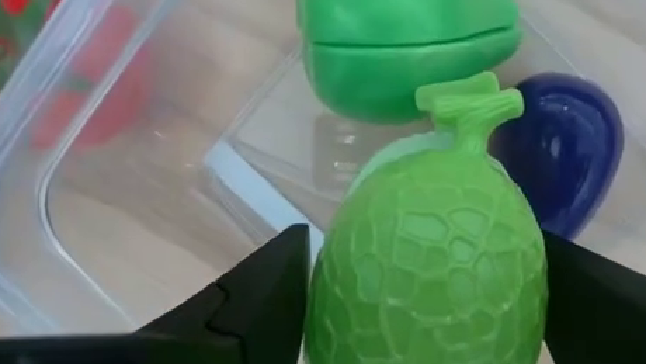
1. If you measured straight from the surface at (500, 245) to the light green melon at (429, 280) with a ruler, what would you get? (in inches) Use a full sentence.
The light green melon at (429, 280) lies at a distance from the surface at (500, 245) of about 0.6 inches.
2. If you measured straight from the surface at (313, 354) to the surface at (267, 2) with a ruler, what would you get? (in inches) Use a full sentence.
The surface at (267, 2) lies at a distance from the surface at (313, 354) of about 4.8 inches.
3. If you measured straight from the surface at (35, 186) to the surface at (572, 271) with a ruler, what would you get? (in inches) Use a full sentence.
The surface at (572, 271) lies at a distance from the surface at (35, 186) of about 8.2 inches.
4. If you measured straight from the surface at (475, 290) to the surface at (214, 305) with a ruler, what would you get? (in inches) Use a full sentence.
The surface at (214, 305) lies at a distance from the surface at (475, 290) of about 1.7 inches.
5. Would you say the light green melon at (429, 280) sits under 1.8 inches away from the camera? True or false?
False
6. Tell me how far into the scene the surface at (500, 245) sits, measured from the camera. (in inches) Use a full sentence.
Measured from the camera, the surface at (500, 245) is 3.1 inches away.
